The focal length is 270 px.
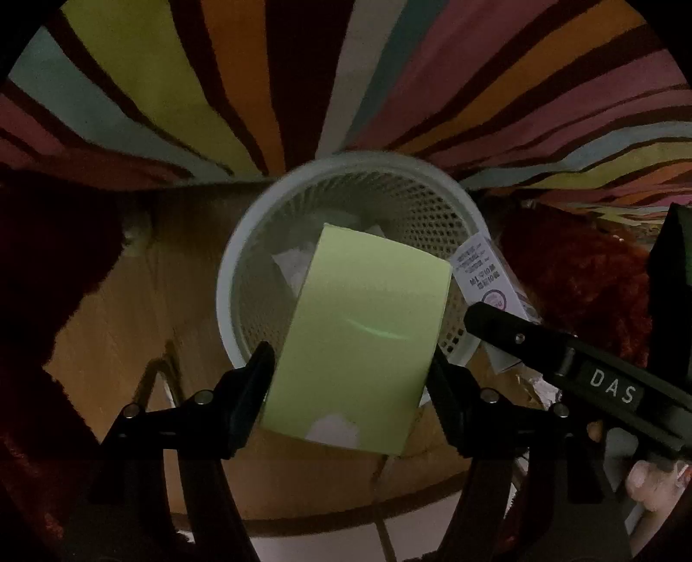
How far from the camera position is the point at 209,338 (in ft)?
1.331

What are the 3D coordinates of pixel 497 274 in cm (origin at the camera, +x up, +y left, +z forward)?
(0.4, -8.1, 12.7)

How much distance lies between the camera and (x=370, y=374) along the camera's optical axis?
0.281ft

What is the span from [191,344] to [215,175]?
12.15 inches

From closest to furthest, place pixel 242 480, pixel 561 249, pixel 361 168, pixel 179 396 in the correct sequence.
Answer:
pixel 361 168
pixel 561 249
pixel 179 396
pixel 242 480

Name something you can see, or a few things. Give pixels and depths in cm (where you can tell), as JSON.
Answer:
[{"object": "striped bedcover", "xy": [173, 87], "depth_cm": 6.0}, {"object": "white mesh wastebasket", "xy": [437, 203]}, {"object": "green box", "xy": [359, 329], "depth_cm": 8.7}]

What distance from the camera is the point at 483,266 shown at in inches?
5.24

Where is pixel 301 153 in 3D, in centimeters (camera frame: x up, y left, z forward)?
(8.5, 3.0, 16.1)

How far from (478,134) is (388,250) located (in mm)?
91

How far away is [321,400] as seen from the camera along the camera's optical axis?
82 mm

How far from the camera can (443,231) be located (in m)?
0.258

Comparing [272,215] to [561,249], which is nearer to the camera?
[272,215]

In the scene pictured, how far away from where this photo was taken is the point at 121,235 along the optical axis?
213mm

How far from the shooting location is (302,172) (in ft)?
0.549

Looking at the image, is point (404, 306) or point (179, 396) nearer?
point (404, 306)

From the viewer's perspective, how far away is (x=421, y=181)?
20.1 centimetres

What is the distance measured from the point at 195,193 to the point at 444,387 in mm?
409

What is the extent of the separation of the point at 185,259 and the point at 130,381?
29.7 cm
